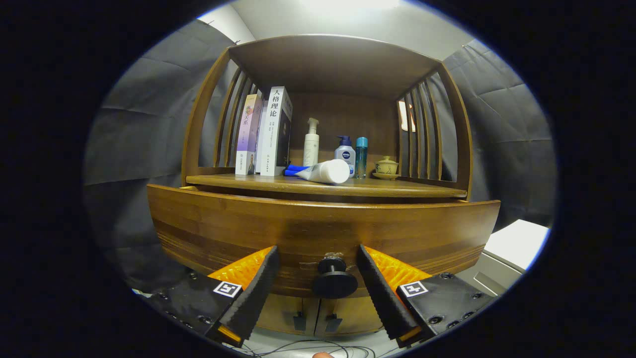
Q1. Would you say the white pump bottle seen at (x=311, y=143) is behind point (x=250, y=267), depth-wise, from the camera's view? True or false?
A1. True

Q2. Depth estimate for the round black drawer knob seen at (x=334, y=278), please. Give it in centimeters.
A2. 10.9cm

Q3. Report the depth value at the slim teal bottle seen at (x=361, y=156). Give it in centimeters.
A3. 46.6cm

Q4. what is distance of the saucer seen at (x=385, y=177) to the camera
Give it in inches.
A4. 18.6in

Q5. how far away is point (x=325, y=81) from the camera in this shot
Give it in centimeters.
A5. 44.4cm

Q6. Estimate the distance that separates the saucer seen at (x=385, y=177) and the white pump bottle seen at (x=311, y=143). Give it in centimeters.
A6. 25.1cm

